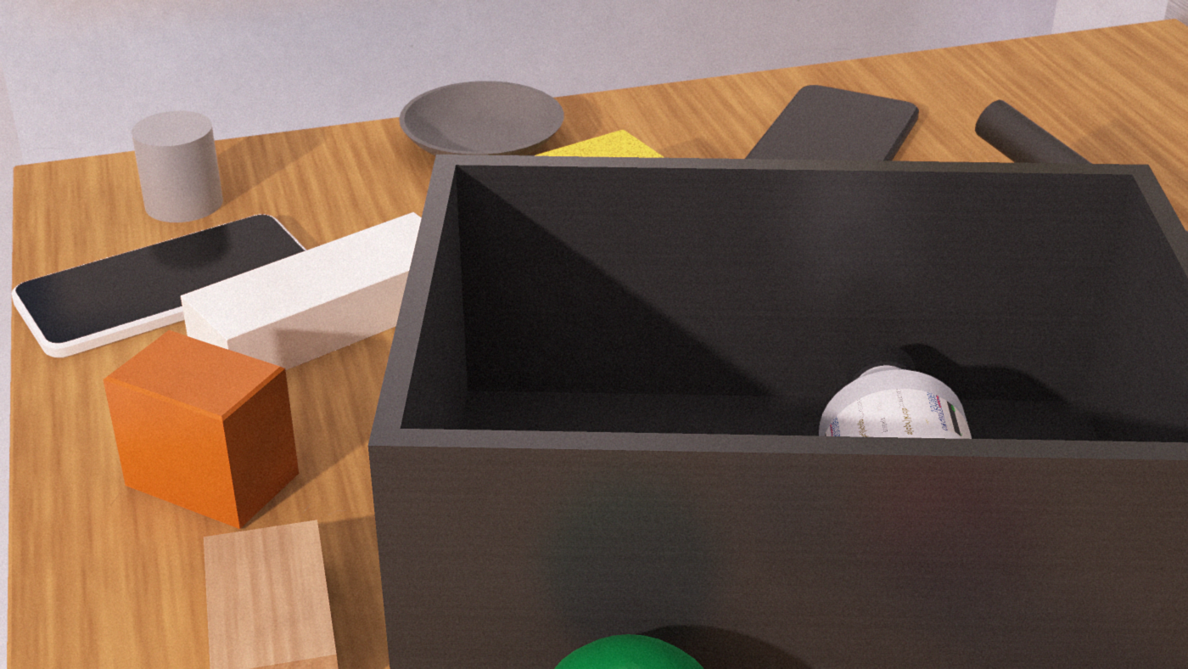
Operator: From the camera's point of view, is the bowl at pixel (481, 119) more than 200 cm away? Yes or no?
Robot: No.
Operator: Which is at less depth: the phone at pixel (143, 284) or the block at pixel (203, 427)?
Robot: The block.
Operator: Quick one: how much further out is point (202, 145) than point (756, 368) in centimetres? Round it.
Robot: 13 cm.
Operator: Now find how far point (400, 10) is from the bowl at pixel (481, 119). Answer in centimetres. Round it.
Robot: 20 cm.
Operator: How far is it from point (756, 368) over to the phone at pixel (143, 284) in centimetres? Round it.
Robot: 31 cm.
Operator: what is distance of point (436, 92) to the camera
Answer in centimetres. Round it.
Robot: 96 cm.
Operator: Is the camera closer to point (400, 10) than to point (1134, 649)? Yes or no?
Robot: No.
